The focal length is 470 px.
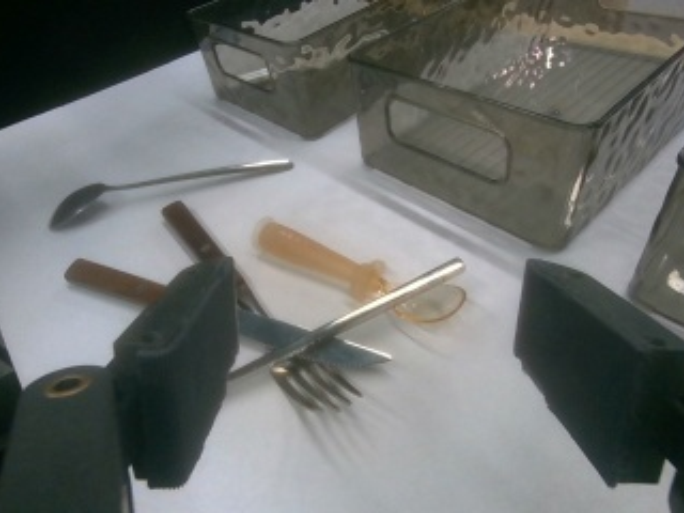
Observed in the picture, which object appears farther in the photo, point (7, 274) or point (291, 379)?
point (7, 274)

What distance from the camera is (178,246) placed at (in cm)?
29.5

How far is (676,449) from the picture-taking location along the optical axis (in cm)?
6.7

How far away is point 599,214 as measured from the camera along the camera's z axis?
0.870 ft

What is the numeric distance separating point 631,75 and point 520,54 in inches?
3.56

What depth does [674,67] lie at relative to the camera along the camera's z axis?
23.4 cm

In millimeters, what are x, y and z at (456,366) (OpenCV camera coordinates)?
(51, 50, 210)

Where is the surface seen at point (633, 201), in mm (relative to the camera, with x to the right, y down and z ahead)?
(168, -31, 269)

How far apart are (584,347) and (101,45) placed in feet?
4.30

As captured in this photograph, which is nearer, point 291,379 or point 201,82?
point 291,379

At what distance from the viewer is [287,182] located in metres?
0.33

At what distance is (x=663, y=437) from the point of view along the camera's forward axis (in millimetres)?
68

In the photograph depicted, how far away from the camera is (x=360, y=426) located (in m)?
0.20

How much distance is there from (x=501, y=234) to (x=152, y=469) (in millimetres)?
234

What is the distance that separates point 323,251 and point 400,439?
0.358 feet

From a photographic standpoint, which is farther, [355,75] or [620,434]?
[355,75]

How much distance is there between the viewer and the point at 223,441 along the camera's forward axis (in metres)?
0.20

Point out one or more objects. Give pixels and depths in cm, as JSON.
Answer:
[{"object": "wood-handled knife", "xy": [204, 244], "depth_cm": 27.9}, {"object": "spoon", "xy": [161, 182], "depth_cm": 34.4}, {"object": "wood-handled fork", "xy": [311, 383], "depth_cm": 21.1}]
